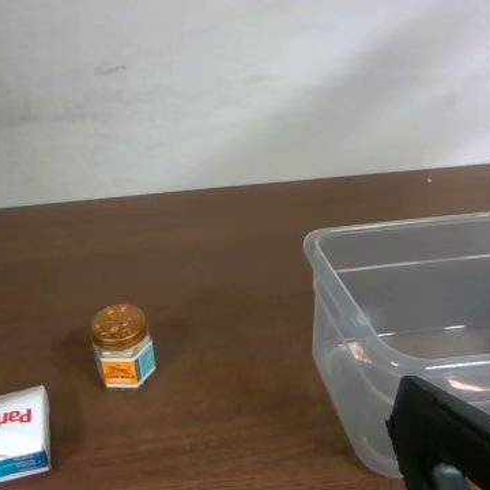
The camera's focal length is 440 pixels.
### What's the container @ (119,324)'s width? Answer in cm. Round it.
4cm

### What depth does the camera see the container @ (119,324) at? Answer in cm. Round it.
30cm

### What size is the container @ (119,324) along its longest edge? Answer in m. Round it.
0.06m

